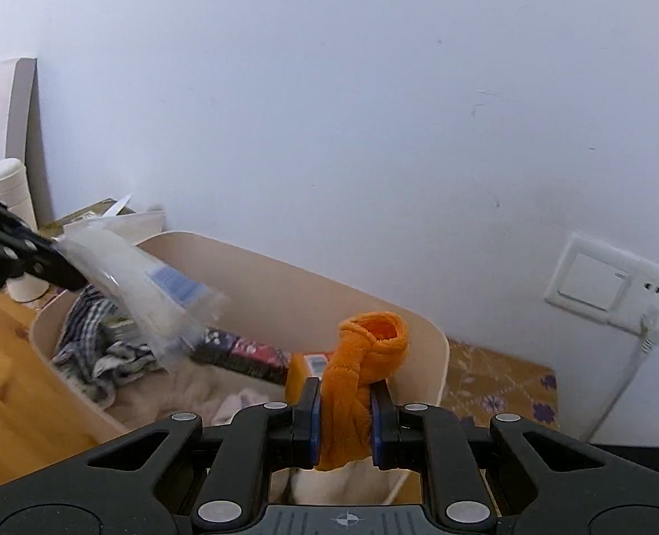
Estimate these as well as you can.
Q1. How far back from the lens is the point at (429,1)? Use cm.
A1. That's 32.0 cm.

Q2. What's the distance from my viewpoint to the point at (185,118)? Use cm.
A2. It's roughly 46.1 cm from the lens.

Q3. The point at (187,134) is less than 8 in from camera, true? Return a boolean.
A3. false

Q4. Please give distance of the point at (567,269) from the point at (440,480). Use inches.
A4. My estimate is 16.0 in.

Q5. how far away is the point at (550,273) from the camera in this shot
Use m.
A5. That's 0.405 m.

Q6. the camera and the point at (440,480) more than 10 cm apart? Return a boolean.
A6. false

